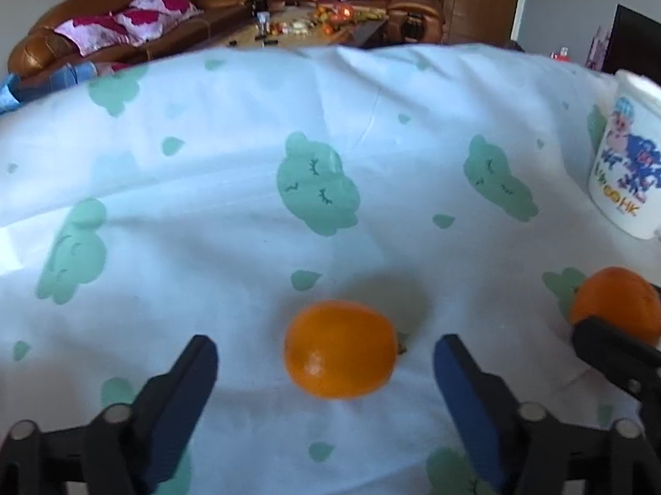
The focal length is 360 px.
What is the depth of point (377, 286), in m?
0.161
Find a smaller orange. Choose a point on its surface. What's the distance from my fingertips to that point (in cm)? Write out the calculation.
Where the fingertips would meet: at (324, 340), depth ~ 13.1 cm
Smaller orange: at (340, 347), depth ~ 11.2 cm
Forward = object depth - fingertip depth = 11.2 - 13.1 = -1.9 cm
Right of the fingertips ~ 0.5 cm
Down from the fingertips ~ -0.2 cm
Distance = sqrt(forward**2 + right**2 + down**2) = sqrt((-1.9)**2 + 0.5**2 + (-0.2)**2) = 2.0 cm
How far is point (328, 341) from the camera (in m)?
0.113
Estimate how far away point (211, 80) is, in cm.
19.4
